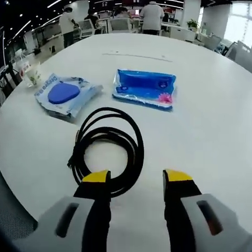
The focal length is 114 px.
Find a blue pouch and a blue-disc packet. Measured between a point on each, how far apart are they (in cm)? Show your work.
Blue pouch: at (144, 88), depth: about 24.7 cm
Blue-disc packet: at (64, 96), depth: about 23.0 cm
Offset across the image: about 19.1 cm
Depth offset = 24.7 - 23.0 = 1.7 cm
Distance = sqrt(offset across the image^2 + depth offset^2) = sqrt(19.1^2 + 1.7^2) = 19.2 cm
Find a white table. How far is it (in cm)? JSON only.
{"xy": [220, 120], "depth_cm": 21.3}
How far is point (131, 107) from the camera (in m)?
0.224
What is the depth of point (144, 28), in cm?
187.9
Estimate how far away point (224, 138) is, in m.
0.183
